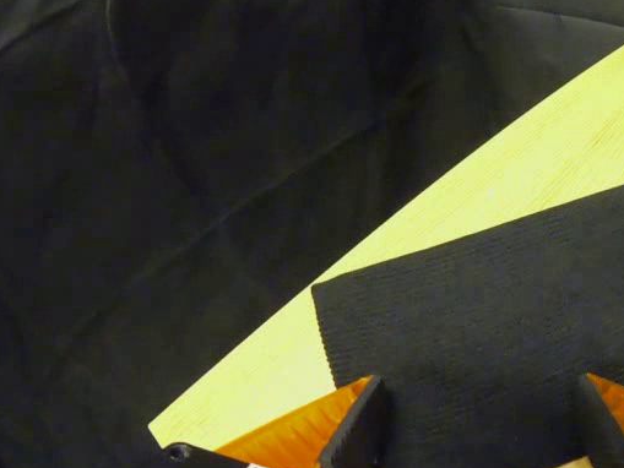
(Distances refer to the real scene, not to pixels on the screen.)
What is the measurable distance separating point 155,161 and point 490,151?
0.370 metres

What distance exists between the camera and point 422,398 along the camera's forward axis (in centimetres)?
13.3

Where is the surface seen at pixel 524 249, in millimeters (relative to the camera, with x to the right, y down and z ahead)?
(99, 9, 163)

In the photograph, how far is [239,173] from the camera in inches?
19.63

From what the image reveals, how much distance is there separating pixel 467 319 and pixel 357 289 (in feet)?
0.185

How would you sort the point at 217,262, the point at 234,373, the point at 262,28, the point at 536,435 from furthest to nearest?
the point at 217,262
the point at 262,28
the point at 234,373
the point at 536,435

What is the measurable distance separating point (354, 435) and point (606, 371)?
0.096 meters

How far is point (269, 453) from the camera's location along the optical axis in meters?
0.094

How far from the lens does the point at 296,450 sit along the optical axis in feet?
0.314

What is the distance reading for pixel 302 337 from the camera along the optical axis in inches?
7.03

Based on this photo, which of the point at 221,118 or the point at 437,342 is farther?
the point at 221,118

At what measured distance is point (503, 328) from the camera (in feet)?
0.459

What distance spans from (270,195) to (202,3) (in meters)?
0.300

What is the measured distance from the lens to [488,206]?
0.626 feet

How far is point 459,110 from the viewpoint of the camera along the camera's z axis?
2.198ft

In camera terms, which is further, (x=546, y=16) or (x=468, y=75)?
(x=468, y=75)

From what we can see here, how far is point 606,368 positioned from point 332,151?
50.6 cm

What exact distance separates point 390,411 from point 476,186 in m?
0.147

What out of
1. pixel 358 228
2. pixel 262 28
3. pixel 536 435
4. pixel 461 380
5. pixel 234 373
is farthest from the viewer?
pixel 358 228

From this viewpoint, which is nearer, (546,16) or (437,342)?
(437,342)

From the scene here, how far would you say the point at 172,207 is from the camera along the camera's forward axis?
461 millimetres

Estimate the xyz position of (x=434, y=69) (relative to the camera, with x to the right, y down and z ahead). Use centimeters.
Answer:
(19.3, -33.4, 61.0)

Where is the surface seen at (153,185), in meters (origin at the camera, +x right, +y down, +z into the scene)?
(-0.196, -0.059, 0.438)
